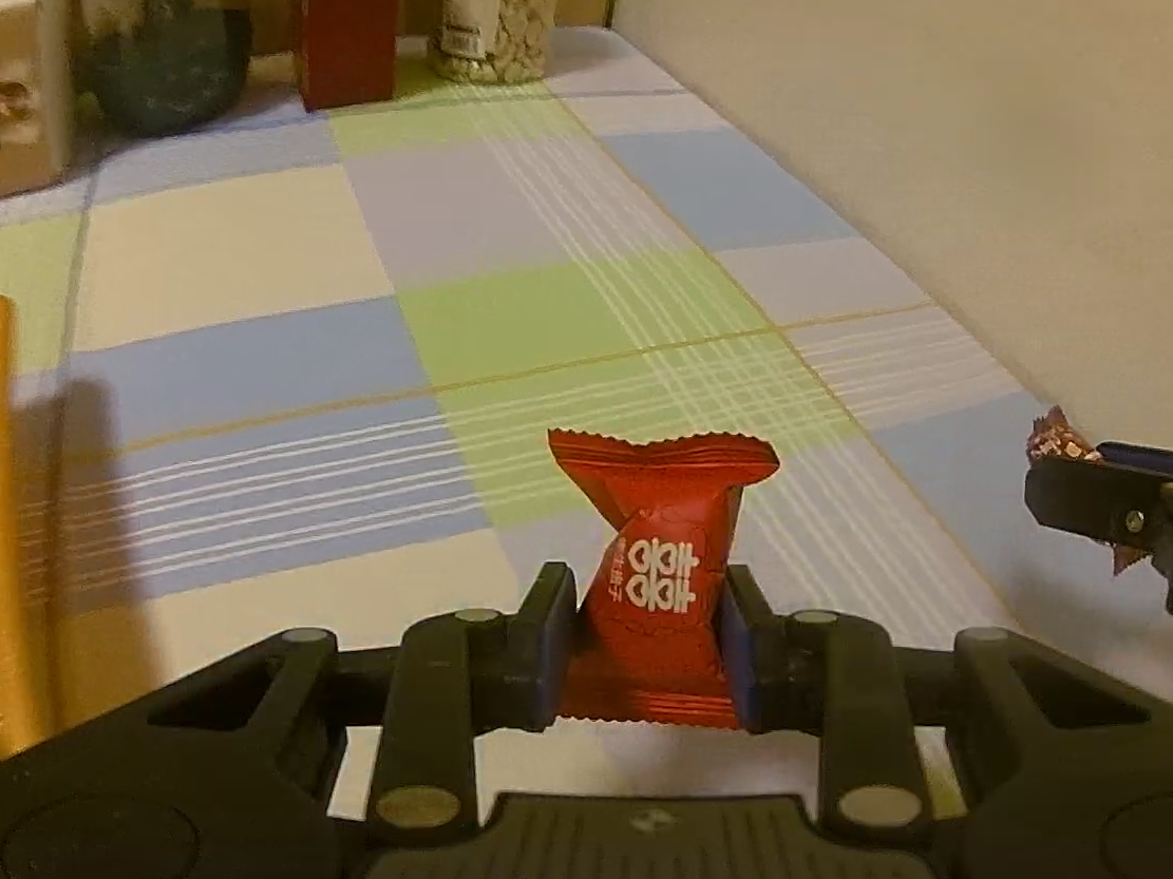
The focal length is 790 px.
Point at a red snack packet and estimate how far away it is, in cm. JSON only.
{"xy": [644, 657], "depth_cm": 13.8}
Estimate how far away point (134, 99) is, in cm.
42.1
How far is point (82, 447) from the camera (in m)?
0.268
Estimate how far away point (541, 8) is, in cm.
54.3
